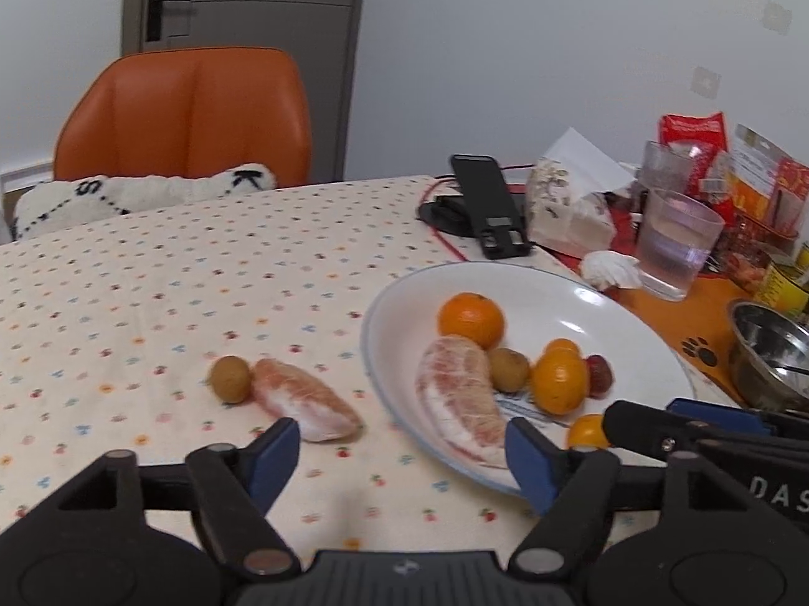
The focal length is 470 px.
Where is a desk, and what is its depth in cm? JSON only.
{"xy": [98, 299], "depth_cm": 30.2}
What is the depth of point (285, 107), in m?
0.66
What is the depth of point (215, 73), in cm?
67.8
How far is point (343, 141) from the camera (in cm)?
181.1
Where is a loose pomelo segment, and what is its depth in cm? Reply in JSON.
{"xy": [307, 399], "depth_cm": 22.9}
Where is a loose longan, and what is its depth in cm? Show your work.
Location: (232, 378)
Edge pixels: (217, 359), (246, 401)
Size in pixels = sqrt((246 - 217)^2 + (401 - 359)^2) = 51 px
Actual size: about 2.8 cm
Depth = focal length * actual size / size in pixels = 470 * 2.8 / 51 = 25.8 cm
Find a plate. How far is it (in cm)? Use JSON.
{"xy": [584, 299], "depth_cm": 32.7}
